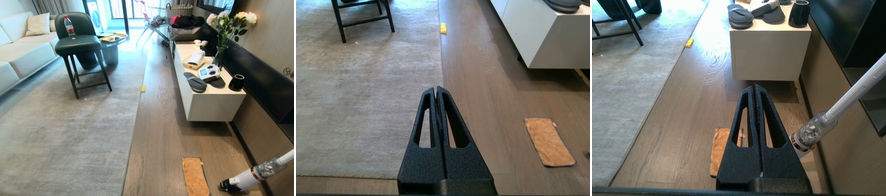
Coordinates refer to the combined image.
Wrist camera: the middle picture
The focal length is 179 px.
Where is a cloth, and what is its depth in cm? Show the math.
Pixel: (548, 141)
Endpoints: (534, 118), (561, 166)
Apparent span = √((561 − 534)² + (166 − 118)²) = 55 px
Real span ≈ 24.4 cm
Distance from the camera = focal length × real span / apparent span = 179 × 24.4 / 55 = 79.4 cm
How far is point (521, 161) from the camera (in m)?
0.770
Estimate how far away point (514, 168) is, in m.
0.754
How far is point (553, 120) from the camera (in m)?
0.901
